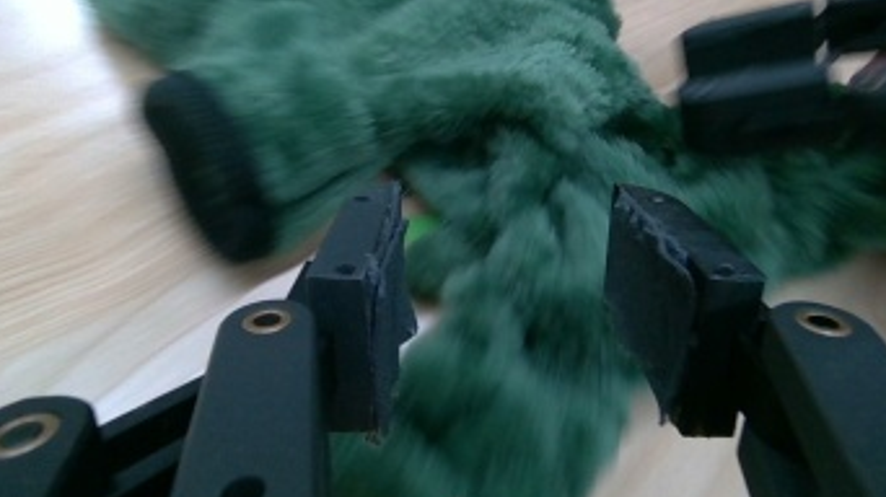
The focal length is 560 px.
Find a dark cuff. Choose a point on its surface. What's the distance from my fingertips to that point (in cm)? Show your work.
Where the fingertips would meet: pixel (498, 257), depth ≈ 11.4 cm
Dark cuff: pixel (205, 177), depth ≈ 13.2 cm
Forward = object depth − fingertip depth = 13.2 − 11.4 = 1.8 cm
Right of the fingertips ≈ -6.7 cm
Down from the fingertips ≈ -1.8 cm
Straight-line distance = √(forward² + right² + down²) = √(1.8² + (-6.7)² + (-1.8)²) = 7.2 cm
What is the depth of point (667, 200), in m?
0.096
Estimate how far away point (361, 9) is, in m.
0.181
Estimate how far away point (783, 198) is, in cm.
17.6
